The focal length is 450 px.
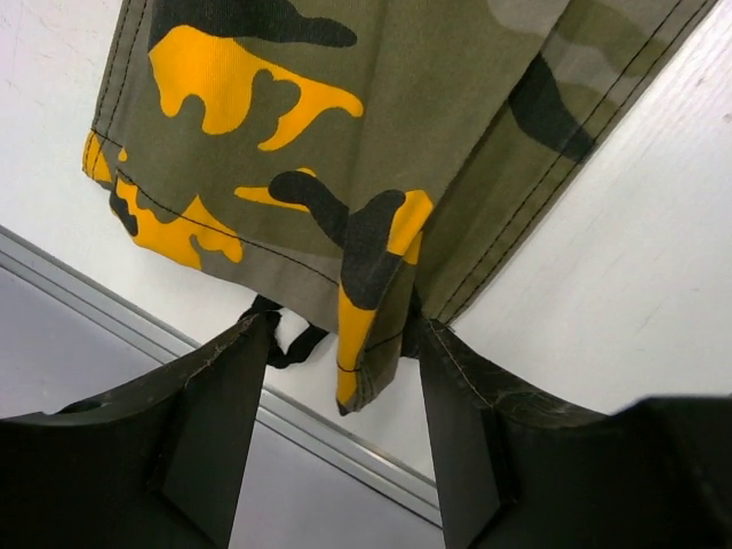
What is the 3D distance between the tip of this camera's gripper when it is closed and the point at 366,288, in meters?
0.02

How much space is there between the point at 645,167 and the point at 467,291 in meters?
0.08

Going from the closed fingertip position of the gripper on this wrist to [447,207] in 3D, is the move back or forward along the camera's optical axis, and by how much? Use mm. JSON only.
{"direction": "forward", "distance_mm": 27}

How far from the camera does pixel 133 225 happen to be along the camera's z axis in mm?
179

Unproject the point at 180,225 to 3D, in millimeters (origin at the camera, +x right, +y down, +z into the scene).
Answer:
(-69, -21, 175)

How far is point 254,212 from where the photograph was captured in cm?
17.9

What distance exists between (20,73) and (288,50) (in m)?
0.13

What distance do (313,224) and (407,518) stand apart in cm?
17.4

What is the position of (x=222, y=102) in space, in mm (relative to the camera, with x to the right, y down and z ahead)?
(-49, -64, 162)

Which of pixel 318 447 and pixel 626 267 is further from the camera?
pixel 318 447

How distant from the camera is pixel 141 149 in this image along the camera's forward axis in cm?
17.6

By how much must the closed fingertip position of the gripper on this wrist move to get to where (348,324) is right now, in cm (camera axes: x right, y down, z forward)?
(0.2, 0.0, 1.5)

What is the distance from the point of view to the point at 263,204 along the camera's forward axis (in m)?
0.18

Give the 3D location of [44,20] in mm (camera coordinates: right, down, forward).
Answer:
(-132, -109, 187)

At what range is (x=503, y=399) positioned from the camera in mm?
81

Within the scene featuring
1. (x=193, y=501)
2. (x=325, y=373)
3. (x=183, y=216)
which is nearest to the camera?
(x=193, y=501)

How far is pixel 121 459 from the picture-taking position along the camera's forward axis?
0.199 feet

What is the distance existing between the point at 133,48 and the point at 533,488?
0.678ft

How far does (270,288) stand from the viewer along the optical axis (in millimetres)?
192

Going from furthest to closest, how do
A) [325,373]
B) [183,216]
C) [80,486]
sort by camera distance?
[325,373] → [183,216] → [80,486]

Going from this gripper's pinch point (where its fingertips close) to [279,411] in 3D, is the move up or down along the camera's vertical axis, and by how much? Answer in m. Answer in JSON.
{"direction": "down", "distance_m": 0.053}

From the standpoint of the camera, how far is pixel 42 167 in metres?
0.21

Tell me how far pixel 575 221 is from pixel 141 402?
162 millimetres

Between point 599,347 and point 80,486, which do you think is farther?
point 599,347

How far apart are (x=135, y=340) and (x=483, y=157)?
0.20 metres

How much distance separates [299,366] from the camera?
22.2cm
